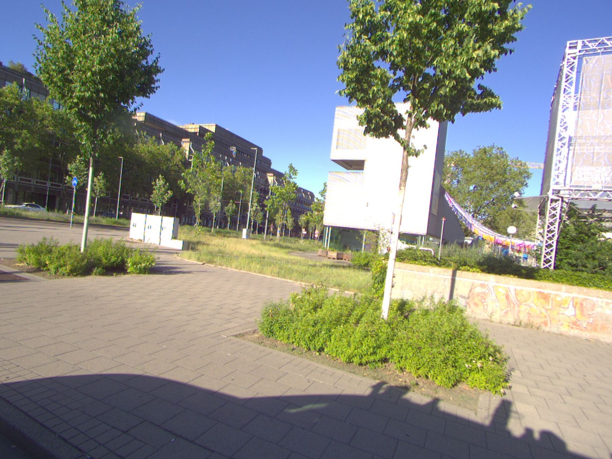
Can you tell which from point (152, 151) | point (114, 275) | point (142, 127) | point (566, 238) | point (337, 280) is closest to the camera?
point (114, 275)

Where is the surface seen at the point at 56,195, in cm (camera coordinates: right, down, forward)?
(-4413, -583, 6472)

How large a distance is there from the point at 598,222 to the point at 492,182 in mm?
57790

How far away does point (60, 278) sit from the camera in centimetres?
712

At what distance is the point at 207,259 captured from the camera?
1231 cm

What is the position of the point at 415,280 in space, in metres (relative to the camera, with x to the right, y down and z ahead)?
(2.52, 1.13, 8.80)

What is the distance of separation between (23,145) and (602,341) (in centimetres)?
6189

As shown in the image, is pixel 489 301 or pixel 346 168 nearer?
pixel 489 301

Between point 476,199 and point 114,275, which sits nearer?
point 114,275

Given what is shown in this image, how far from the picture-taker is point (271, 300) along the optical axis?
7.35m

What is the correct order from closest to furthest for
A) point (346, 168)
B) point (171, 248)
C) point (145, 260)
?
point (145, 260), point (171, 248), point (346, 168)

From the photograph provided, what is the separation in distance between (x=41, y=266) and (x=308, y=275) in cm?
664

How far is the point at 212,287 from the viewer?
7.93m

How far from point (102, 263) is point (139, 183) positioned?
213 feet

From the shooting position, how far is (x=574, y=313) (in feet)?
24.5

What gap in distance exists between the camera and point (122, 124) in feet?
29.0

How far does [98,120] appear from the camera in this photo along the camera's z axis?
28.5 feet

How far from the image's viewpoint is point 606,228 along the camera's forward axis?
14487 millimetres

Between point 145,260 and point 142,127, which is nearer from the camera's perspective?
point 145,260

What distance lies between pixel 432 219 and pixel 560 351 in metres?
28.5

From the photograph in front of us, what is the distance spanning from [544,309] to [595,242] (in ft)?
25.4

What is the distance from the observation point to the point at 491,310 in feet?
26.5

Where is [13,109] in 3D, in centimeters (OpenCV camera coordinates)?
(-3803, -1499, 4779)
